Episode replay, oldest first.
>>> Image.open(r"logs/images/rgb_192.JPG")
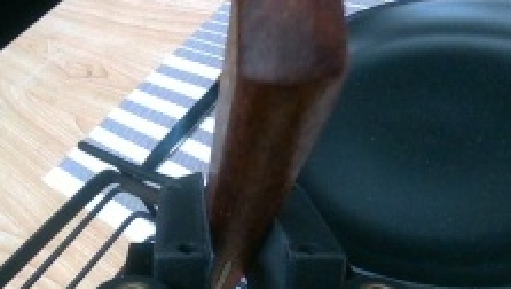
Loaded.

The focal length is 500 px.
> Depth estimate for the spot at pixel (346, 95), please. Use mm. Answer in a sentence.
Relative to the camera, the spot at pixel (346, 95) sits at a depth of 331 millimeters.
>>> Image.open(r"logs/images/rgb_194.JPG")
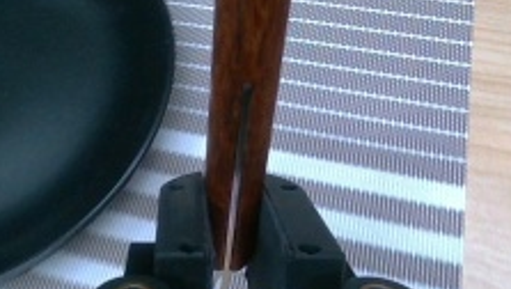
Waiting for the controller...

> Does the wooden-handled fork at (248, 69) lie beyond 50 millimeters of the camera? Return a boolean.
True
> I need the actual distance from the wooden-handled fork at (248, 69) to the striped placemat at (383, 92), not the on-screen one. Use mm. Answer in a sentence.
The wooden-handled fork at (248, 69) and the striped placemat at (383, 92) are 168 millimeters apart.
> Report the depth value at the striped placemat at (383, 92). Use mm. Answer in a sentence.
The picture puts the striped placemat at (383, 92) at a depth of 238 millimeters.
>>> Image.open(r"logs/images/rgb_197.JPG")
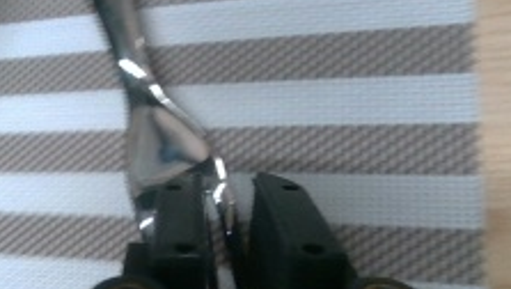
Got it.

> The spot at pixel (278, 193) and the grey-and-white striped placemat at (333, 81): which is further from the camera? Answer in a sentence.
Of the spot at pixel (278, 193) and the grey-and-white striped placemat at (333, 81), the more remote from the camera is the grey-and-white striped placemat at (333, 81).
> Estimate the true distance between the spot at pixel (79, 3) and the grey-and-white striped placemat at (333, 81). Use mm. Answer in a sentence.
The distance of the spot at pixel (79, 3) from the grey-and-white striped placemat at (333, 81) is about 74 millimeters.
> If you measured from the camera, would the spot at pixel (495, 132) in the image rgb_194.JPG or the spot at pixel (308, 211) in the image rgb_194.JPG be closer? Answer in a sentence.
Between the spot at pixel (495, 132) in the image rgb_194.JPG and the spot at pixel (308, 211) in the image rgb_194.JPG, the one more in the foreground is the spot at pixel (308, 211) in the image rgb_194.JPG.
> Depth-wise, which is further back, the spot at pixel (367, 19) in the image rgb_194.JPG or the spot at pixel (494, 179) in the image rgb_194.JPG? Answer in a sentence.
Between the spot at pixel (367, 19) in the image rgb_194.JPG and the spot at pixel (494, 179) in the image rgb_194.JPG, the object deeper in the scene is the spot at pixel (367, 19) in the image rgb_194.JPG.
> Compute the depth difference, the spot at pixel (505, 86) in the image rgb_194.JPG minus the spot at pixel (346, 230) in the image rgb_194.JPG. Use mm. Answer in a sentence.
The spot at pixel (505, 86) in the image rgb_194.JPG is more remote from the camera than the spot at pixel (346, 230) in the image rgb_194.JPG by 37 millimeters.
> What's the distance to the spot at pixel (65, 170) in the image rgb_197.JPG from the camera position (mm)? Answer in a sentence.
From where the picture was taken, the spot at pixel (65, 170) in the image rgb_197.JPG is about 127 millimeters away.
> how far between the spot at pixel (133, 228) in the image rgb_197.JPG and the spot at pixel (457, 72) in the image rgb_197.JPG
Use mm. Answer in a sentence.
The distance of the spot at pixel (133, 228) in the image rgb_197.JPG from the spot at pixel (457, 72) in the image rgb_197.JPG is about 81 millimeters.
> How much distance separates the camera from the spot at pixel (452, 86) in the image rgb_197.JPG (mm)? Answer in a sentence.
In camera coordinates, the spot at pixel (452, 86) in the image rgb_197.JPG has a depth of 117 millimeters.
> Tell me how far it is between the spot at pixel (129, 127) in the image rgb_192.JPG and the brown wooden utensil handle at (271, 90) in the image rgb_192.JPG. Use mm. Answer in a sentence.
Between the spot at pixel (129, 127) in the image rgb_192.JPG and the brown wooden utensil handle at (271, 90) in the image rgb_192.JPG, the distance is 330 millimeters.
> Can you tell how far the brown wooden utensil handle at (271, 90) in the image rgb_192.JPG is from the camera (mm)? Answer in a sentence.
Looking through the camera, the brown wooden utensil handle at (271, 90) in the image rgb_192.JPG is about 55 millimeters away.
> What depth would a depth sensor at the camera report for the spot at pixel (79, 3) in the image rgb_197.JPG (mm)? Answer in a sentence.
The camera's distance to the spot at pixel (79, 3) in the image rgb_197.JPG comes out to 139 millimeters.
